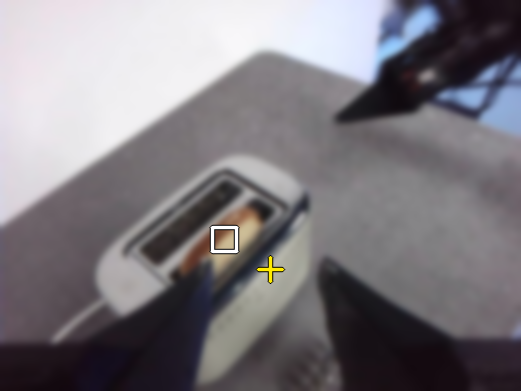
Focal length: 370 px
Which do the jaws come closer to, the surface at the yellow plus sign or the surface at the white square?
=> Between the surface at the yellow plus sign and the surface at the white square, the closer to the fingers is the surface at the white square.
